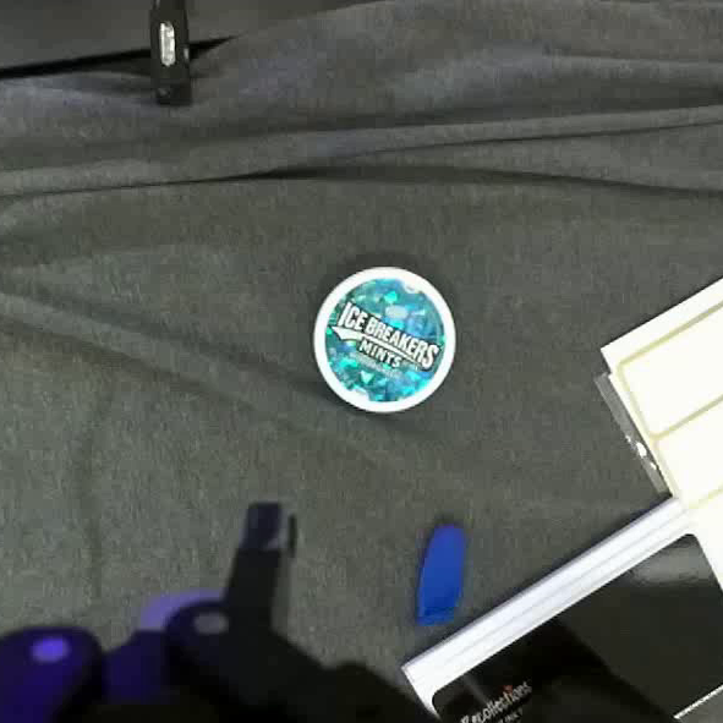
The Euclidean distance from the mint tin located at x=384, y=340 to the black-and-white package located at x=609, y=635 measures 21.9 centimetres.
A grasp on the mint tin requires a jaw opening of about 7.6 centimetres.
